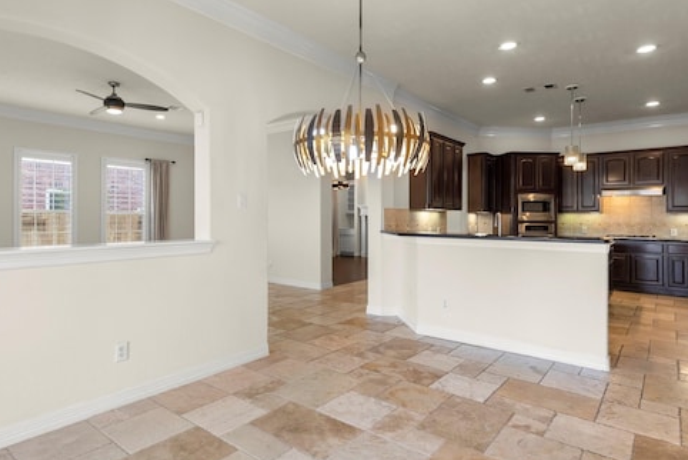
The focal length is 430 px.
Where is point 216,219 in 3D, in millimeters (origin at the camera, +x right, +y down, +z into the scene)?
(-1075, -94, 3546)

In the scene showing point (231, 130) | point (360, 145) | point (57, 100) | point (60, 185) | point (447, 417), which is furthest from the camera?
point (60, 185)

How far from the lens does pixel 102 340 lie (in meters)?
2.89

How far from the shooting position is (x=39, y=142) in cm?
681

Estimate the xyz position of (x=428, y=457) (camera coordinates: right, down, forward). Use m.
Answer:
(0.46, 1.25, 2.47)

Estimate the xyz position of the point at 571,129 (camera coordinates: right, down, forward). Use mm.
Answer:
(4216, -1893, 8268)

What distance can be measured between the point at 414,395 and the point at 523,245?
1899 mm

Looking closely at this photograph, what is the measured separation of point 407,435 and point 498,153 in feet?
23.7

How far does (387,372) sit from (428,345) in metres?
0.95

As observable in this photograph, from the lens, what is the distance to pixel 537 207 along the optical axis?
8.60 meters

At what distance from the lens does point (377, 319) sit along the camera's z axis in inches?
219

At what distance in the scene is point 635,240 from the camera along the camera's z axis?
303 inches

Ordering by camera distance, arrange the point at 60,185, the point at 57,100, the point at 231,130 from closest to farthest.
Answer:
1. the point at 231,130
2. the point at 57,100
3. the point at 60,185

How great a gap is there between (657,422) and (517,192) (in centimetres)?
597

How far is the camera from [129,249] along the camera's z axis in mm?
2982

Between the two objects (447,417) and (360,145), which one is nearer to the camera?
(360,145)

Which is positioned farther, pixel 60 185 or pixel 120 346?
pixel 60 185

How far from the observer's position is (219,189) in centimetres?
356

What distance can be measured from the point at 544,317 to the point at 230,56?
3.71 meters

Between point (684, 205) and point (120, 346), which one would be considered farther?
point (684, 205)

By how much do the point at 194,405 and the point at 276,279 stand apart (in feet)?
16.6

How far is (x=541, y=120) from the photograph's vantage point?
804 cm

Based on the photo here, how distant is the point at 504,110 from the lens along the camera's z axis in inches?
285
